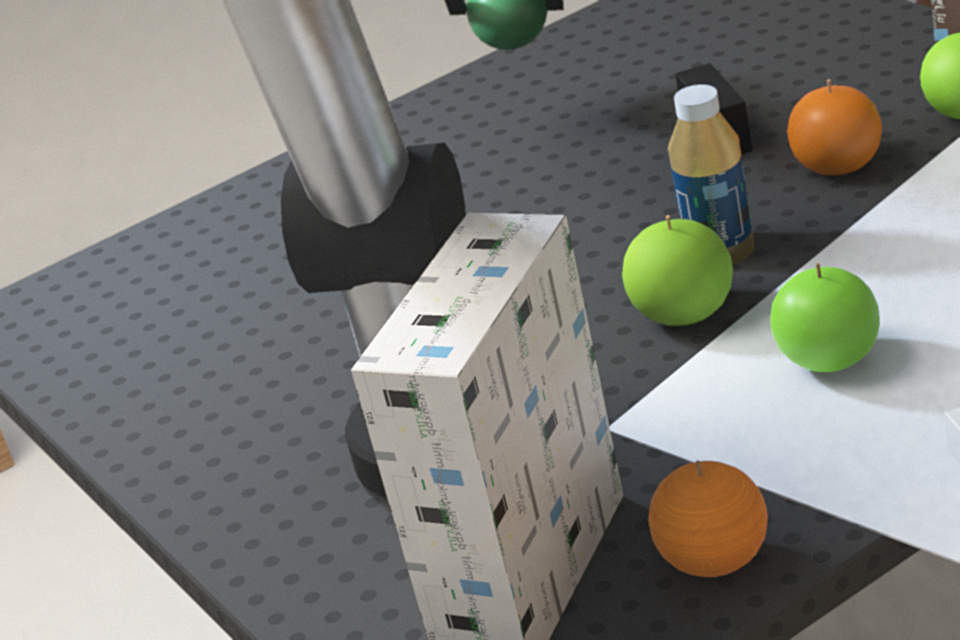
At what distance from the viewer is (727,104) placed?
4.980 feet

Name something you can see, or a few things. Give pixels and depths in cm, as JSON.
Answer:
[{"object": "box", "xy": [493, 430], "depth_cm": 102.0}]

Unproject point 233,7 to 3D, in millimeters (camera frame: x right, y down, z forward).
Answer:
(-131, -166, 1030)

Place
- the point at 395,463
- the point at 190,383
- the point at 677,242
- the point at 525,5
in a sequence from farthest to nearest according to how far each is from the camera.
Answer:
the point at 525,5 → the point at 190,383 → the point at 677,242 → the point at 395,463

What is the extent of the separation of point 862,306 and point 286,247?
368 millimetres

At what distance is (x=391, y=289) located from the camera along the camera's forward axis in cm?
117.6

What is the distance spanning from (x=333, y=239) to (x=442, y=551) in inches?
8.27

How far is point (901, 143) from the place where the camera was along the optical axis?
150.4 centimetres

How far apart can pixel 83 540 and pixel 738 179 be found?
1233mm

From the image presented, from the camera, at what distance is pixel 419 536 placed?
1055 millimetres

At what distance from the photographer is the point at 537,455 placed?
1.075m

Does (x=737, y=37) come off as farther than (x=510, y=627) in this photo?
Yes

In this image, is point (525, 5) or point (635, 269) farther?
point (525, 5)

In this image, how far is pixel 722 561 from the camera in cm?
109.1

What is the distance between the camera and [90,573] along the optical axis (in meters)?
2.288

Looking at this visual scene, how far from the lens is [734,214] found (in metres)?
1.385

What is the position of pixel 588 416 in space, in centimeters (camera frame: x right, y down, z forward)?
(6.4, 5.7, 114.1)

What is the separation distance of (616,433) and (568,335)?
167 mm
